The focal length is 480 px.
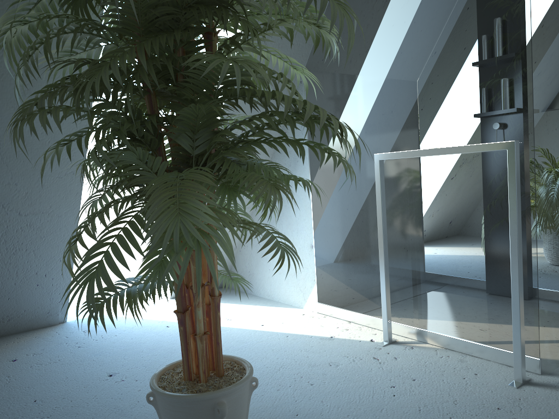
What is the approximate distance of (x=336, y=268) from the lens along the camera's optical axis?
2.60 meters

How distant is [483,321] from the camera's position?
1945 mm

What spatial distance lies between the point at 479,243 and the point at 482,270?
0.11 meters

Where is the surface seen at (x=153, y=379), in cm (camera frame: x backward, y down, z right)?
(-132, 46, -34)

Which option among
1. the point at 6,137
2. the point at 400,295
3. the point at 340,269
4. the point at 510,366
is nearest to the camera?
the point at 510,366

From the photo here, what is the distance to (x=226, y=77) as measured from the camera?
1.13 m

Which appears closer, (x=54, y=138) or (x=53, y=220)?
(x=54, y=138)

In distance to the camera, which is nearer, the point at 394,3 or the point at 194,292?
the point at 194,292

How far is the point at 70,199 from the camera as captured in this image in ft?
7.78

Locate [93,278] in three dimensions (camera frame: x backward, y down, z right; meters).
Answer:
(-1.02, 0.15, -0.39)

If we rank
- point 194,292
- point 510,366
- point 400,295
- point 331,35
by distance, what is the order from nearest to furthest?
point 194,292 → point 331,35 → point 510,366 → point 400,295

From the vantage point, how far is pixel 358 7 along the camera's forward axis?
7.56 ft

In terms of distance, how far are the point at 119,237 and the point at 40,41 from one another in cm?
51

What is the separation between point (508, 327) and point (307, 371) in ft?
2.62

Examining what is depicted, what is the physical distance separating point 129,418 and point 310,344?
2.93ft

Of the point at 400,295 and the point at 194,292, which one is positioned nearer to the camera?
the point at 194,292

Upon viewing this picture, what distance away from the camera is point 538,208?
2.71m

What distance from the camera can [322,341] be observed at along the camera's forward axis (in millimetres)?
2287

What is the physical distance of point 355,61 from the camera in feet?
7.72

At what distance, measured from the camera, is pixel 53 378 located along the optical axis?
204 cm

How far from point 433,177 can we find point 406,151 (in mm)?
175

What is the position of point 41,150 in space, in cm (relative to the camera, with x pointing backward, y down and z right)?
(-213, -26, -105)

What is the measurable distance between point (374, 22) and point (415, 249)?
1.06 m
